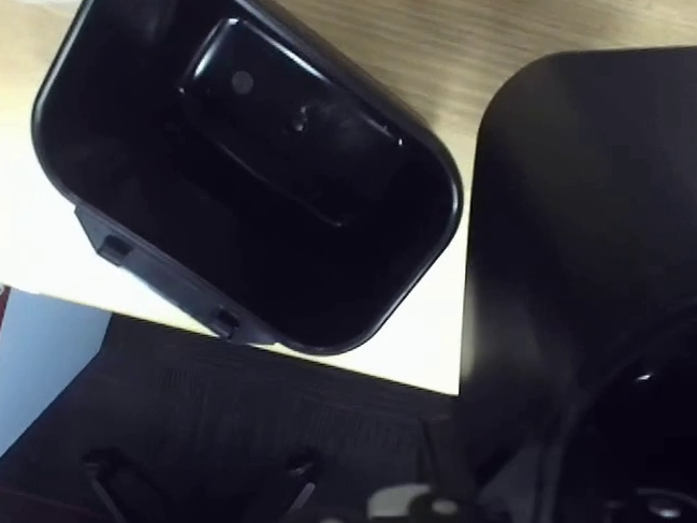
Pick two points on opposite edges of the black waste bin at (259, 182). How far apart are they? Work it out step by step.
True size ≈ 18.7 cm
Edges: (67, 37), (405, 295)
Apparent size = sqrt((405 - 67)^2 + (295 - 37)^2) = 425 px
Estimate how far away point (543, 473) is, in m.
0.140
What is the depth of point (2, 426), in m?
1.008
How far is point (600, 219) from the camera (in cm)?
15.3
